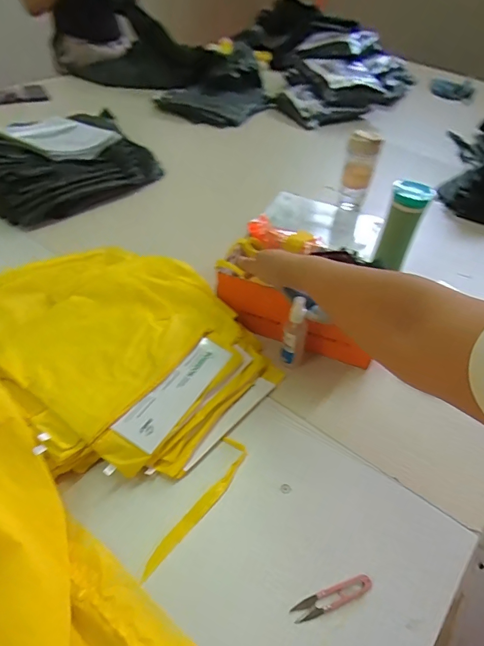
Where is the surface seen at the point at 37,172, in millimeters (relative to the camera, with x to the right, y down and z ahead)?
(-483, -338, 1040)

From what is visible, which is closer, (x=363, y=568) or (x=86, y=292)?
(x=363, y=568)

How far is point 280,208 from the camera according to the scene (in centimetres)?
122.8

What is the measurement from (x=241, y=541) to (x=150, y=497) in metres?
0.135

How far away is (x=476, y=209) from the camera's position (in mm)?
1199

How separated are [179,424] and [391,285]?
34.5cm

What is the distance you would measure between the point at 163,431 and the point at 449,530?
424mm

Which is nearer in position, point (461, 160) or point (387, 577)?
point (387, 577)

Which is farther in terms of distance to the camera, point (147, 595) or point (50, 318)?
point (50, 318)

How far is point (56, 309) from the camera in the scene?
26.96 inches

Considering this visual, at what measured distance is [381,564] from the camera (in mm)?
435

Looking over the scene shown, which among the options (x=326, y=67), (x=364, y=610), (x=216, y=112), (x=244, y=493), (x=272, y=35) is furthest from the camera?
(x=272, y=35)

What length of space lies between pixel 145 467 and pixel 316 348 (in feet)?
1.198

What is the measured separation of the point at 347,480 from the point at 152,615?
0.312m

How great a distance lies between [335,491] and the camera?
521 mm

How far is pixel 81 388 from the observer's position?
0.561 metres

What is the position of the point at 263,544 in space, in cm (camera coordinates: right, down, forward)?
(2.7, 28.8, 45.5)

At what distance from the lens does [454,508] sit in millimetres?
501

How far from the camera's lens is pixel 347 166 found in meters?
1.113

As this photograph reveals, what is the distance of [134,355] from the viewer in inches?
23.95

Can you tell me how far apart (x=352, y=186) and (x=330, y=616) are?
1.042 m

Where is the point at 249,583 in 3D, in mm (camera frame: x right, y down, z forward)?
(8, 317, 418)

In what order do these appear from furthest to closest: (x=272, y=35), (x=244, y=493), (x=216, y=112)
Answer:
(x=272, y=35) > (x=216, y=112) > (x=244, y=493)
